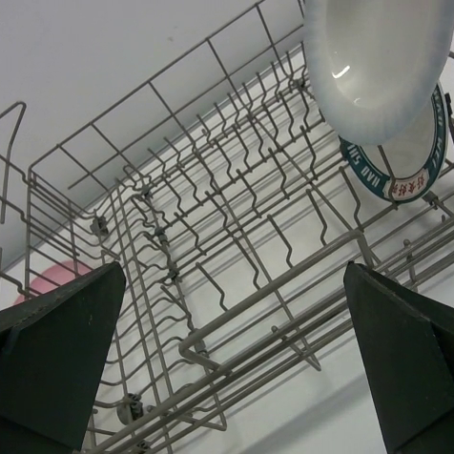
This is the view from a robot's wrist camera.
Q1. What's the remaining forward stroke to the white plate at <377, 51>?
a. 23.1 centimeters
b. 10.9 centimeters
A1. a

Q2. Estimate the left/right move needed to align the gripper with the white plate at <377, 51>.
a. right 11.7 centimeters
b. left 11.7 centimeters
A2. a

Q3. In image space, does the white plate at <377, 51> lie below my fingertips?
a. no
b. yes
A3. a

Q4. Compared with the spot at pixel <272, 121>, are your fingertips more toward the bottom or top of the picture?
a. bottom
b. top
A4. a

